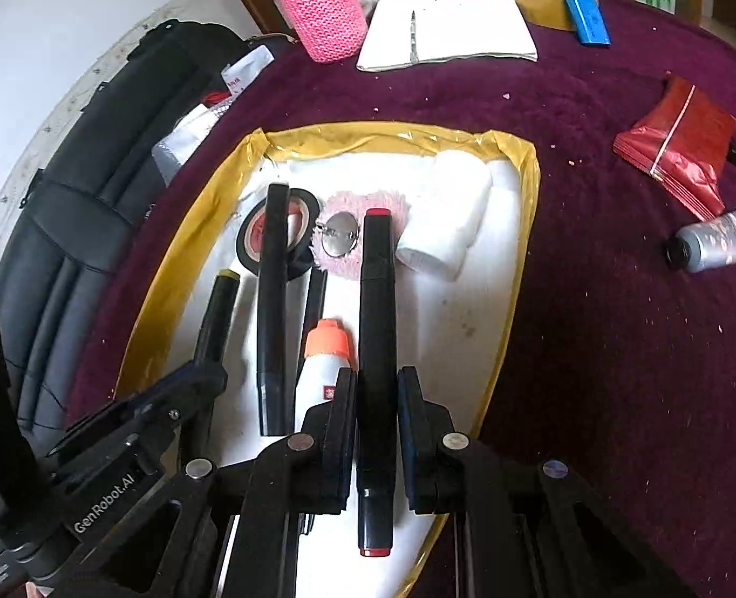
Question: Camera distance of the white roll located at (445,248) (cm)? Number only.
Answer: 14

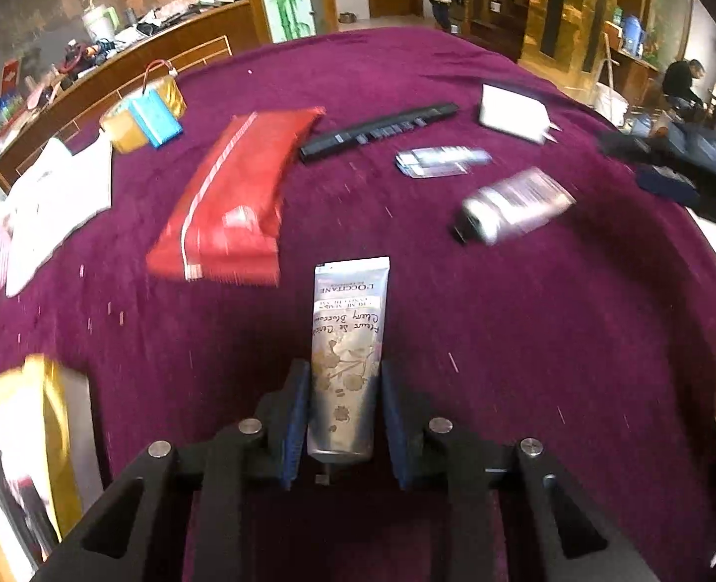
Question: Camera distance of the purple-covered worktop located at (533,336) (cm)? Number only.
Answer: 13

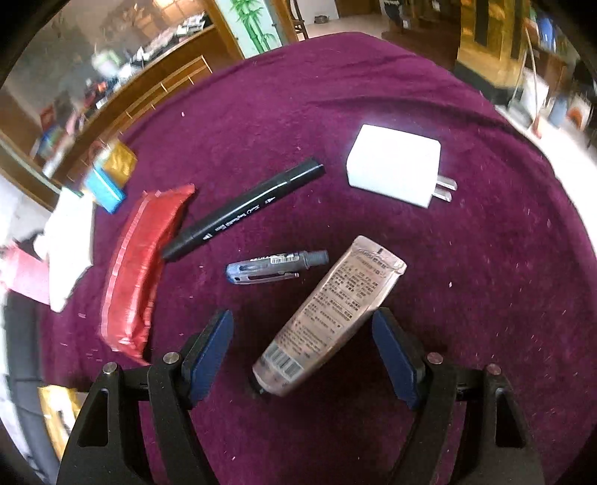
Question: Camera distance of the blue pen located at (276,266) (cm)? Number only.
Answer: 15

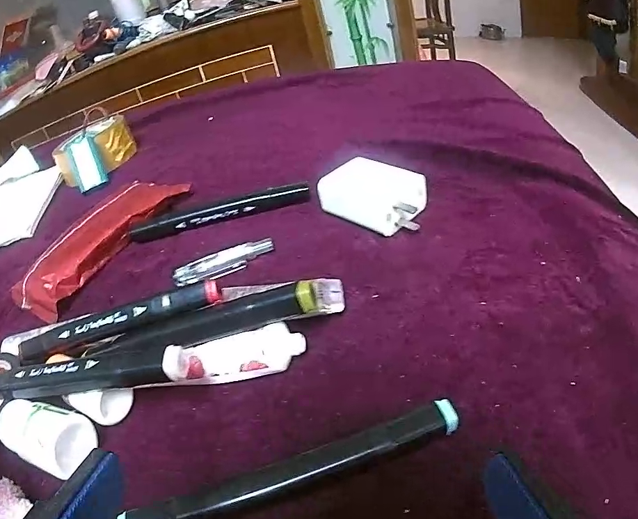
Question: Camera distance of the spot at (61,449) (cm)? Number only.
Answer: 16

